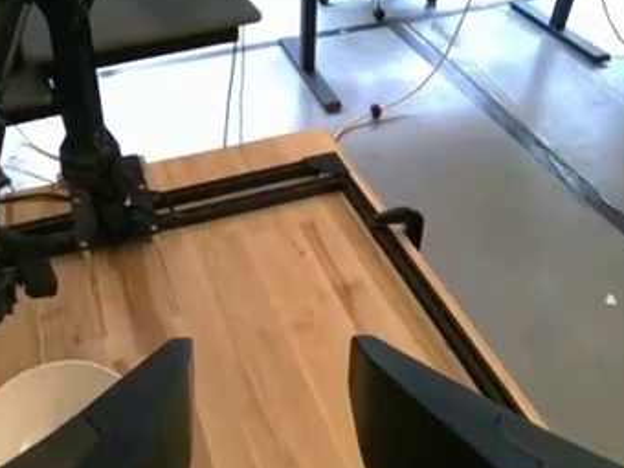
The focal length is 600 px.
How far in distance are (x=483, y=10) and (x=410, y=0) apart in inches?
16.76

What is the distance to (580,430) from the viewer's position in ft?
5.509

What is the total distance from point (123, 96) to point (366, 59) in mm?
1297

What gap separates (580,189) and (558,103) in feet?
2.143

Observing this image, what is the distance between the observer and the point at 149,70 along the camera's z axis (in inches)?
125.89

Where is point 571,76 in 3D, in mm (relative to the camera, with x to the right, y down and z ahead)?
(1247, -769, 3177)

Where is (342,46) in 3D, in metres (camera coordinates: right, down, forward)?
(0.150, -1.036, 3.423)

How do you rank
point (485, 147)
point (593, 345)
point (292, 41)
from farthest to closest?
point (292, 41)
point (485, 147)
point (593, 345)

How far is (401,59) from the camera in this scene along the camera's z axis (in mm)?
3306

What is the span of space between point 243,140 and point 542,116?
134.7 cm

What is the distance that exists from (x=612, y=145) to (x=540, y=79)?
59.1cm

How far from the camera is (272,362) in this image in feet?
2.433

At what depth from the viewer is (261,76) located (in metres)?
3.172

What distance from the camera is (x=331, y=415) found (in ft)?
2.260

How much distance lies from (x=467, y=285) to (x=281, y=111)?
4.317ft

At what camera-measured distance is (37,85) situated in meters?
1.124

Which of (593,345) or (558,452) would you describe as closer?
(558,452)

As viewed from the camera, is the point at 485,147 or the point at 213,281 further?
the point at 485,147

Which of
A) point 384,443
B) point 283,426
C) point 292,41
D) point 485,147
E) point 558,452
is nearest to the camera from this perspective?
point 558,452

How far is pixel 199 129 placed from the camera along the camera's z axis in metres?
2.784

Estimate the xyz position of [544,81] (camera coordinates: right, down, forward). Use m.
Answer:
(1.104, -0.736, 3.132)

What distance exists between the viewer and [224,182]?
99.1 centimetres
